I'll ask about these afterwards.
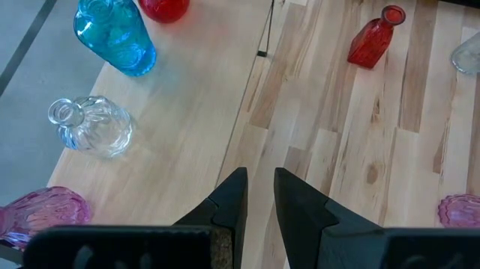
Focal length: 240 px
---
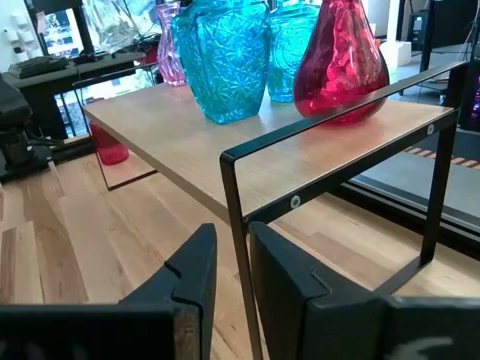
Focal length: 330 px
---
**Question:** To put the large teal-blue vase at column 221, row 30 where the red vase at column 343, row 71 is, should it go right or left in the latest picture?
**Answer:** right

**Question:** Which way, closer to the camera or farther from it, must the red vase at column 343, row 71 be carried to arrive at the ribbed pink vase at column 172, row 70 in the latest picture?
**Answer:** farther

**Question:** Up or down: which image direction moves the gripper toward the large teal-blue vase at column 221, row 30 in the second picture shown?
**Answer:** up

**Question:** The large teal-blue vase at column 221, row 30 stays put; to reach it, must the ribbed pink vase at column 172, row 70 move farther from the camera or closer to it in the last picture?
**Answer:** closer

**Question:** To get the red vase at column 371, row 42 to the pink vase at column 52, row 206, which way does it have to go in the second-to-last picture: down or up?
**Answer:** down

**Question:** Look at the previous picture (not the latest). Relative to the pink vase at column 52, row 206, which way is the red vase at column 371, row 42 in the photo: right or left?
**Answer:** right

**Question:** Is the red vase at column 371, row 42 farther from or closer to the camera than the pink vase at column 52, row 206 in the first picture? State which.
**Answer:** farther

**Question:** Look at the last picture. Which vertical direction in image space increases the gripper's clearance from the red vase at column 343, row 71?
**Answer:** down

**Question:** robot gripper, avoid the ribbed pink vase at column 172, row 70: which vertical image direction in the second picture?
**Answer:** down

